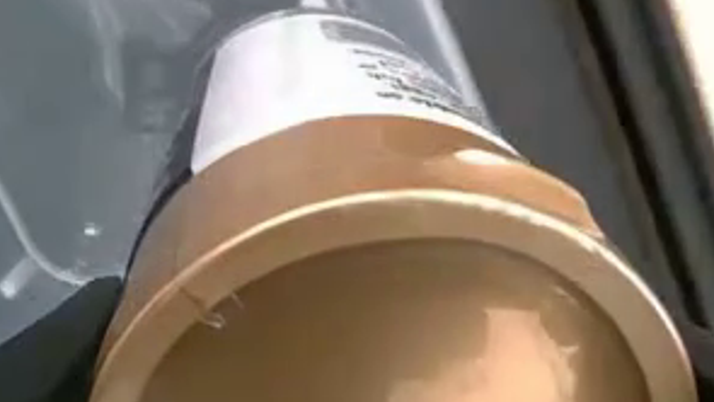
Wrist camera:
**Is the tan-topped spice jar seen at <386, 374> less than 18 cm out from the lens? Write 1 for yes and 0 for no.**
1

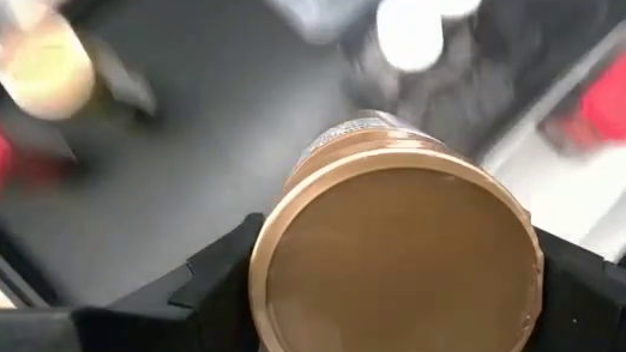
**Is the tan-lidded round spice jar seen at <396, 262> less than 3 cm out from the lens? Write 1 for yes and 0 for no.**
0

